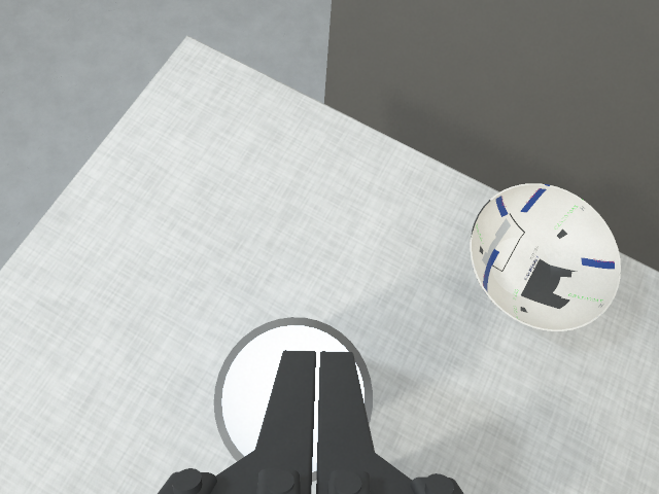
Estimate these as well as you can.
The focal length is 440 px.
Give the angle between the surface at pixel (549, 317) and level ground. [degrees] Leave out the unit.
52
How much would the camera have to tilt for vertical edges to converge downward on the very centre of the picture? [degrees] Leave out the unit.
17
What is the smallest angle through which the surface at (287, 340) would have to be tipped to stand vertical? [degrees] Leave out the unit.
90
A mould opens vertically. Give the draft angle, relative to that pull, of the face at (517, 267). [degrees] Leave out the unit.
90
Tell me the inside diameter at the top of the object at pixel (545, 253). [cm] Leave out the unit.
9.9
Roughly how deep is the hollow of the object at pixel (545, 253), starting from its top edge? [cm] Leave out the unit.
3.5
